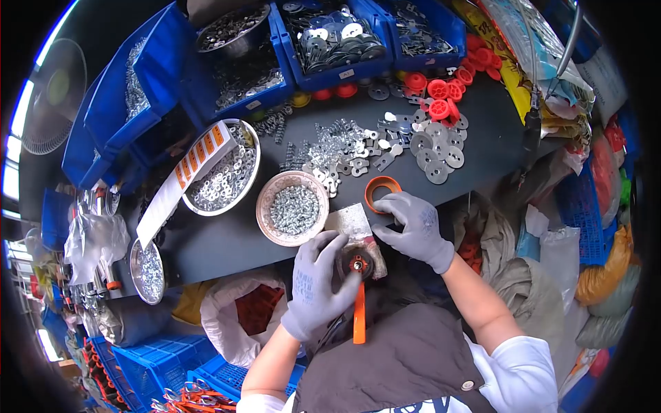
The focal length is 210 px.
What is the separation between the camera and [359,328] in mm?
270

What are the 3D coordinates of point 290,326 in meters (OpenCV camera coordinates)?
(-0.052, 0.175, 0.271)

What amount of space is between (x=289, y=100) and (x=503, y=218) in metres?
0.801

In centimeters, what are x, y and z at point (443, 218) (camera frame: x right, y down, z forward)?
(30.1, 3.0, 48.0)

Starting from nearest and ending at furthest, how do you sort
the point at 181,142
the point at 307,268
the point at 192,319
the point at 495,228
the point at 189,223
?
the point at 307,268, the point at 181,142, the point at 189,223, the point at 495,228, the point at 192,319

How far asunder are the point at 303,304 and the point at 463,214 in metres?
0.565

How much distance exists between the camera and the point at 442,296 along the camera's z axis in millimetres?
411

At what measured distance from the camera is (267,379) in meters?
0.262

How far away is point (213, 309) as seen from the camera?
1.578ft

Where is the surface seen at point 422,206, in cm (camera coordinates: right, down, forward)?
(15.0, 0.1, 30.4)

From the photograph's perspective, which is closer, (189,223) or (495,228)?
(189,223)

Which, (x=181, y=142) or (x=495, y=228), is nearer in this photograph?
(x=181, y=142)

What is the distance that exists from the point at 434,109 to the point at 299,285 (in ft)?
1.367

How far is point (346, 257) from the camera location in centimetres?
32.4

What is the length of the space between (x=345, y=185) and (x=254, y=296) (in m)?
0.635

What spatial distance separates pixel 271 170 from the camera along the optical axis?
0.395m

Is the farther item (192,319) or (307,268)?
(192,319)

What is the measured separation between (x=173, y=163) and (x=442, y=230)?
0.650m

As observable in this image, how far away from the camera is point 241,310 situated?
2.397ft

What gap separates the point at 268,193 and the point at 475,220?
654 millimetres

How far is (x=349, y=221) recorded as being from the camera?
0.361 metres

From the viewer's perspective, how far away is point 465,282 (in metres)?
0.280

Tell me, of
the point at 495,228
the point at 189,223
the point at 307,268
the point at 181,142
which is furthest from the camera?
the point at 495,228
